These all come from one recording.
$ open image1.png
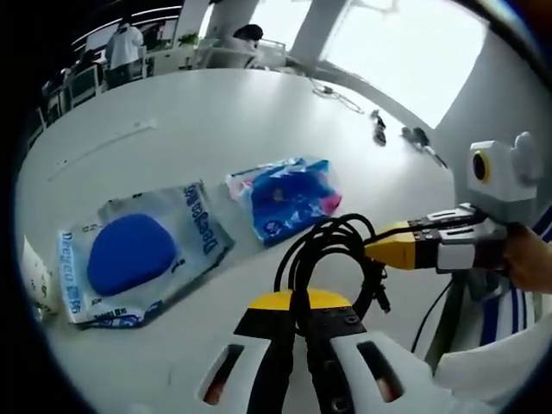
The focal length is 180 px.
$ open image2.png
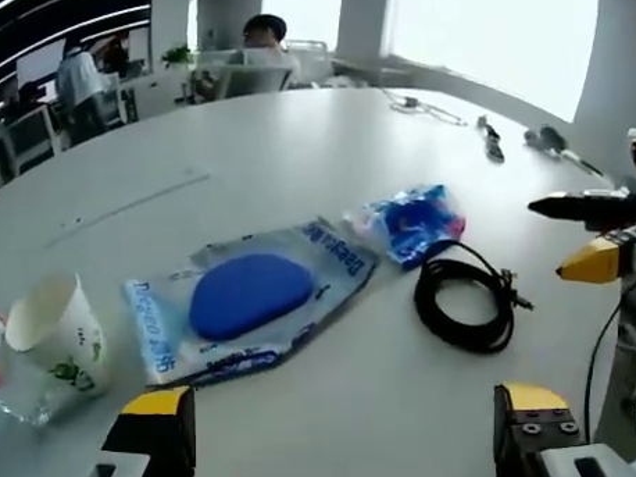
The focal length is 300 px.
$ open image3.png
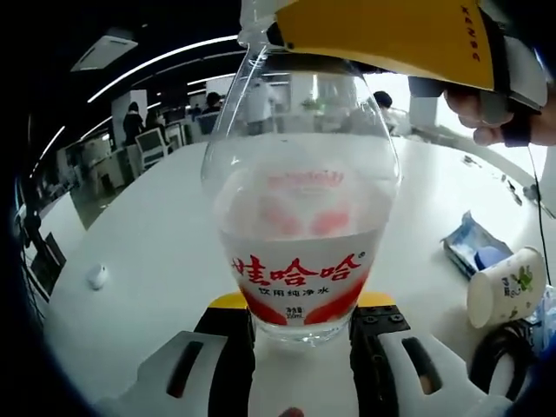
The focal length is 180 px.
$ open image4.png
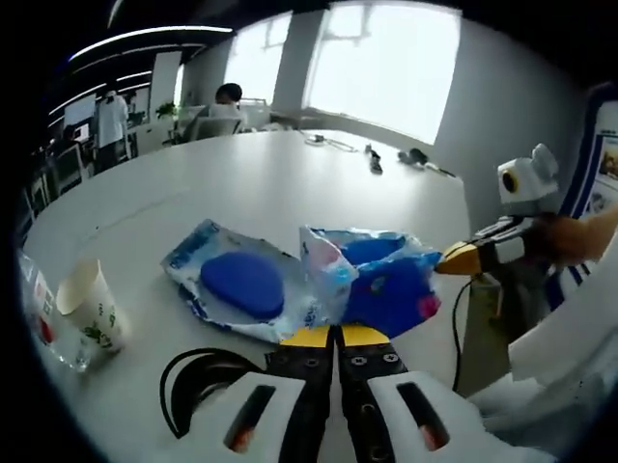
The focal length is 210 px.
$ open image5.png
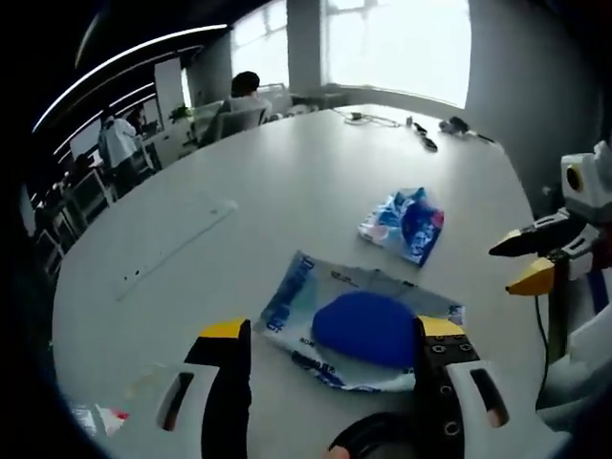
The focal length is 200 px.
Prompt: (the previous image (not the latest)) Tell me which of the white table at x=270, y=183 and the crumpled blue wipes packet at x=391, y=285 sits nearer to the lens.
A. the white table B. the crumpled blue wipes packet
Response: B

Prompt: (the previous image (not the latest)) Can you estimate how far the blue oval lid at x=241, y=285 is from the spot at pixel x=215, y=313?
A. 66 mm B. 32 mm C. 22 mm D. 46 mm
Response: D

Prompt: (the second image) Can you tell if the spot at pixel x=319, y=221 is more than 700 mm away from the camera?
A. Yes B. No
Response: B

